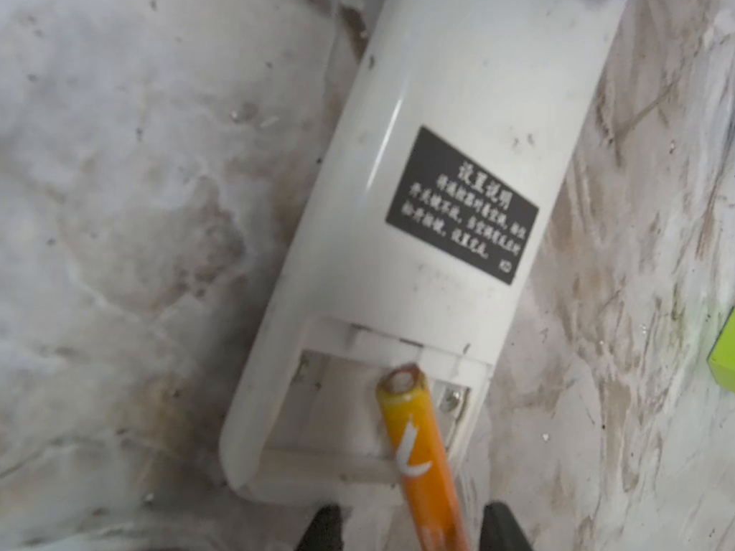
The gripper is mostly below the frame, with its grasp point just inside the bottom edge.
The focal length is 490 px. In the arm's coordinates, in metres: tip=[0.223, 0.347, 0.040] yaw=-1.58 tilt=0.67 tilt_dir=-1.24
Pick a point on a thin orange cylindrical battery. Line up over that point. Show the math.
Thin orange cylindrical battery: at (403, 392)
Spot straight below the gripper: (405, 529)
Gap right in the picture: about 0.001 m
Gap up in the picture: about 0.026 m
Picture right, in the arm's axes = (cos(yaw), sin(yaw)) = (cos(-1.58), sin(-1.58)) = (-0.009, -1.000)
Picture up, in the arm's axes = (-sin(yaw), cos(yaw)) = (1.000, -0.009)
Move = gap right * picture right + gap up * picture up = 0.001 * (-0.009, -1.000) + 0.026 * (1.000, -0.009) = (0.026, -0.001) m
Goal = tip + move = (0.223, 0.347) + (0.026, -0.001) = (0.249, 0.346) m
Distance to move = sqrt(0.026^2 + (-0.001)^2) = 0.026 m
Lined up before moving (within 0.02 m)? 0.026 >= 0.02, so no
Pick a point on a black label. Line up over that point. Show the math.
Black label: at (455, 206)
Spot straight below the gripper: (405, 529)
Gap right in the picture: about 0.013 m
Gap up in the picture: about 0.058 m
Picture right, in the arm's axes = (cos(yaw), sin(yaw)) = (cos(-1.58), sin(-1.58)) = (-0.009, -1.000)
Picture up, in the arm's axes = (-sin(yaw), cos(yaw)) = (1.000, -0.009)
Move = gap right * picture right + gap up * picture up = 0.013 * (-0.009, -1.000) + 0.058 * (1.000, -0.009) = (0.058, -0.014) m
Goal = tip + move = (0.223, 0.347) + (0.058, -0.014) = (0.281, 0.333) m
Distance to move = sqrt(0.058^2 + (-0.014)^2) = 0.060 m
Lined up before moving (within 0.02 m)? 0.060 >= 0.02, so no
